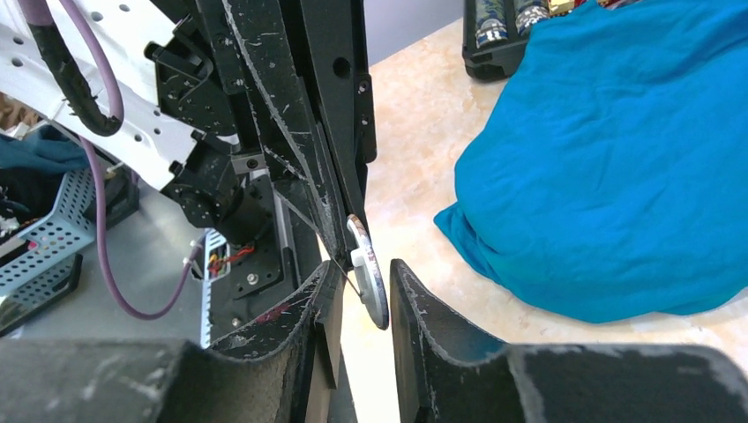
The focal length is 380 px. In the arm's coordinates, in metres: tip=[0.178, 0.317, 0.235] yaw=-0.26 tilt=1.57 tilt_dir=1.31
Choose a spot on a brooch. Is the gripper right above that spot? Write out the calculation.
Brooch: at (370, 289)
Where the gripper would land: (364, 266)
Gap right in the image ≈ 0.008 m
Gap up in the image ≈ -0.018 m
Image right, in the arm's axes = (cos(yaw), sin(yaw)) = (cos(-0.26), sin(-0.26)) = (0.966, -0.257)
Image up, in the arm's axes = (-sin(yaw), cos(yaw)) = (0.257, 0.966)
Move = gap right × image right + gap up × image up = 0.008 × (0.966, -0.257) + (-0.018) × (0.257, 0.966) = (0.003, -0.019) m
New position = tip + move = (0.178, 0.317) + (0.003, -0.019) = (0.181, 0.298) m
Length of the move = √(0.003² + (-0.019)²) = 0.019 m
Lined up (within 0.02 m)? 0.019 < 0.02, so yes
